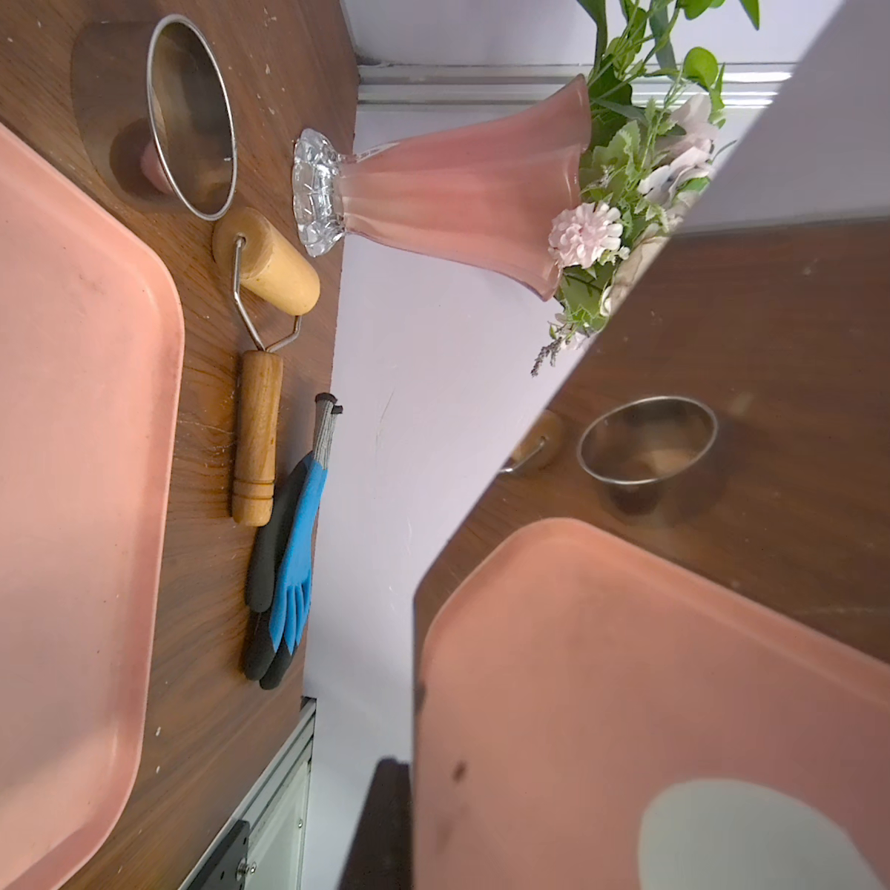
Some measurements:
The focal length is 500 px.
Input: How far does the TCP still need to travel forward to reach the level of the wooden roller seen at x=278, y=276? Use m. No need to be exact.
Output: 0.28 m
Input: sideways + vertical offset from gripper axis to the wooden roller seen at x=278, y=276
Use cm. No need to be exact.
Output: 7 cm to the left, 5 cm up
